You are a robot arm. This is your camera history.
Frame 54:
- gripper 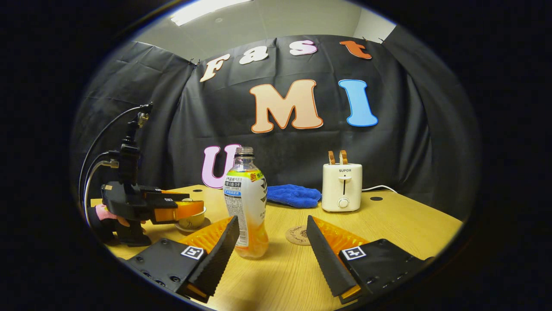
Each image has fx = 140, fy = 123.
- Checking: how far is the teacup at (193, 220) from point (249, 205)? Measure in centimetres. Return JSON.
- {"result_cm": 21.4}
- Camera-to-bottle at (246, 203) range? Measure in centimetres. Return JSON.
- {"result_cm": 16.8}
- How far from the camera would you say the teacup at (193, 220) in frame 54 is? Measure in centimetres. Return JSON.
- {"result_cm": 26.0}
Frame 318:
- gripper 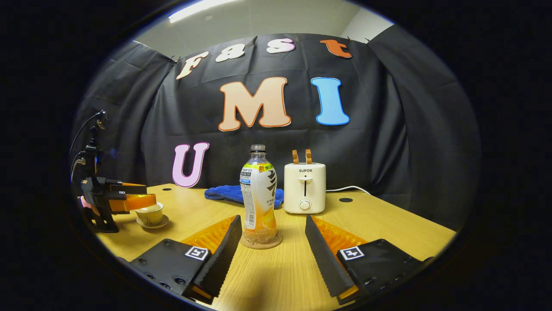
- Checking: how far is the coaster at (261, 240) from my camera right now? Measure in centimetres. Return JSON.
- {"result_cm": 22.4}
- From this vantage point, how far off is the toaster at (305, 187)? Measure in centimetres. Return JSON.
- {"result_cm": 38.1}
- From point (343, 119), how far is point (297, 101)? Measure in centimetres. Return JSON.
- {"result_cm": 25.5}
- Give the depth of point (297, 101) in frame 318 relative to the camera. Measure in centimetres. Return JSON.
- {"result_cm": 64.2}
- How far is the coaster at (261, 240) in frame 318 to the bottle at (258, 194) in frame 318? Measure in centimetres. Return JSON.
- {"result_cm": 11.6}
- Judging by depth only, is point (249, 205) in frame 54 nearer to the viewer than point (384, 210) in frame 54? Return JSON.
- {"result": true}
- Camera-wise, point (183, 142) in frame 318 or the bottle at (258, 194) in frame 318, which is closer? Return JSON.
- {"result": "bottle at (258, 194) in frame 318"}
